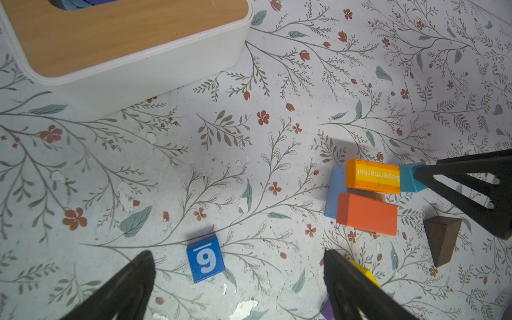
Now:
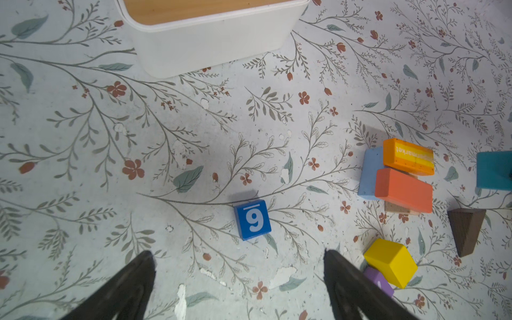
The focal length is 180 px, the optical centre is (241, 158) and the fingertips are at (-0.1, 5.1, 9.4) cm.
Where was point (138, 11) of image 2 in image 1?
[43, 62]
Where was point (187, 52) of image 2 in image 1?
[118, 90]
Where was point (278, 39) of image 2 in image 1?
[229, 58]
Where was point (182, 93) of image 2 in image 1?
[125, 129]
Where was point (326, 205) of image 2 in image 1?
[289, 231]
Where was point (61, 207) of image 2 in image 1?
out of view
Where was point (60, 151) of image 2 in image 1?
out of view
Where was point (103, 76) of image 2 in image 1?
[35, 121]
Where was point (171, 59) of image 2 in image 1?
[101, 100]
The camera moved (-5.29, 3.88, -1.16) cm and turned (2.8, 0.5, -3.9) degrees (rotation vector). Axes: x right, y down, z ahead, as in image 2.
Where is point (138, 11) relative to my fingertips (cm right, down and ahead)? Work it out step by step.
Match in image 1: (43, 62)
Lens distortion: small
With the camera's turn undone = (43, 62) rotated by (-2.8, -0.5, 3.9) degrees = (51, 59)
Parallax in x = 51 - 138 = -87 px
Pixels from centre = 51 - 241 = -190 px
Depth = (focal length · move right - pixels from centre · move ahead) / parallax = (180 · (-5.29) - (-190) · (-1.16)) / (-87) = (-952.2 - 220.4) / (-87) = -1172.6 / (-87) = 13.5 cm
Right of the camera ≈ -7.8 cm
Down from the camera ≈ -10.4 cm
From the fingertips = (right, down, depth) - fingertips = (-7.8, -10.4, 13.5) - (-0.1, 5.1, 9.4) = (-7.7, -15.5, 4.1) cm
Would closing now pinch that exact spot? no
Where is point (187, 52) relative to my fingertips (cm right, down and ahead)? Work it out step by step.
Match in image 1: (118, 90)
Lens distortion: small
With the camera's turn undone = (118, 90) rotated by (-2.8, -0.5, 3.9) degrees = (123, 91)
Parallax in x = 123 - 187 = -64 px
Pixels from centre = 123 - 241 = -118 px
Depth = (focal length · move right - pixels from centre · move ahead) / parallax = (180 · (-5.29) - (-118) · (-1.16)) / (-64) = (-952.2 - 136.88) / (-64) = -1089.08 / (-64) = 17.0 cm
Right of the camera ≈ -5.1 cm
Down from the camera ≈ -9.4 cm
From the fingertips = (right, down, depth) - fingertips = (-5.1, -9.4, 17.0) - (-0.1, 5.1, 9.4) = (-5.0, -14.5, 7.6) cm
Would closing now pinch that exact spot? no
